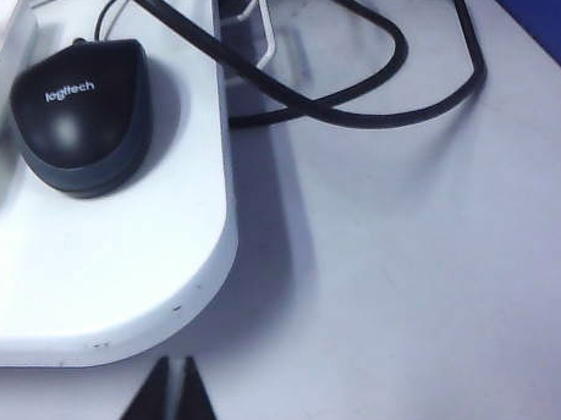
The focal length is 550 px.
The width across the black mouse works out to two inches.
The black mouse is at a depth of nine inches.
